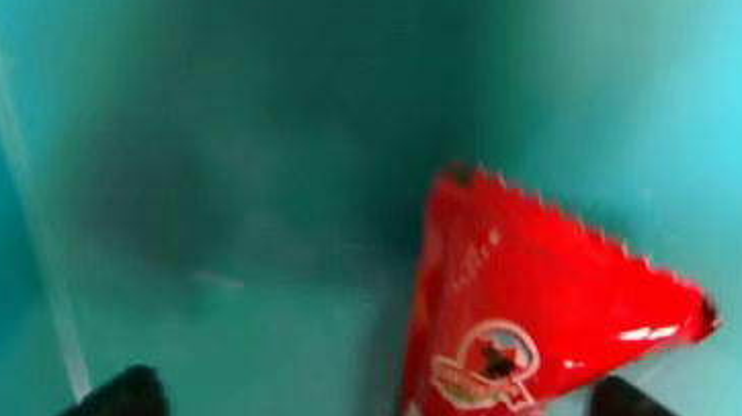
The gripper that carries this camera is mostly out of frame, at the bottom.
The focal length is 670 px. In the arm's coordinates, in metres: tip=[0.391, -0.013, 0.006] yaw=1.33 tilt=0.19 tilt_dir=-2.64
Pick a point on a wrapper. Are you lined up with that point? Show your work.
Wrapper: at (517, 339)
Where the gripper would land: (382, 346)
Offset right in the image: about 0.018 m
Offset up in the image: about 0.019 m
Image right, in the arm's axes = (cos(yaw), sin(yaw)) = (cos(1.33), sin(1.33)) = (0.238, 0.971)
Image up, in the arm's axes = (-sin(yaw), cos(yaw)) = (-0.971, 0.238)
Move = offset right * image right + offset up * image up = 0.018 * (0.238, 0.971) + 0.019 * (-0.971, 0.238) = (-0.014, 0.022) m
Target = tip + move = (0.391, -0.013) + (-0.014, 0.022) = (0.377, 0.009) m
Length of the move = sqrt((-0.014)^2 + 0.022^2) = 0.026 m
Lined up (within 0.02 m)? 0.026 >= 0.02, so no
